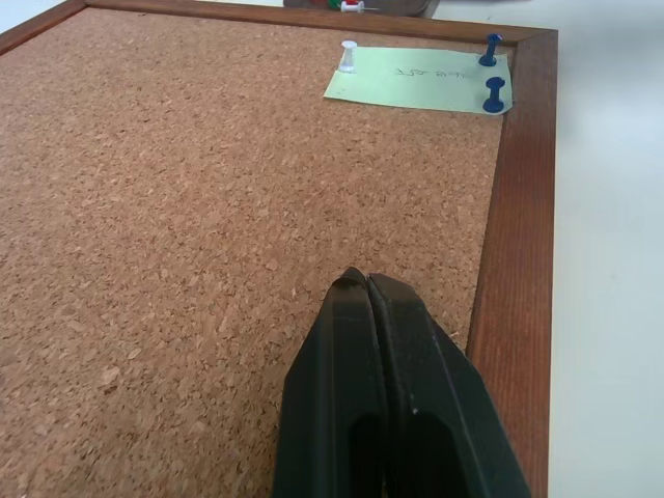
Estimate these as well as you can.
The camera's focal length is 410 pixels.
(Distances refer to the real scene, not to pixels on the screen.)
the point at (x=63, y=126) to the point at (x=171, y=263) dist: 100 millimetres
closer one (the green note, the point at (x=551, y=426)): the point at (x=551, y=426)
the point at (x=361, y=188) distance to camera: 135 millimetres
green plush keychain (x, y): no green plush keychain in view
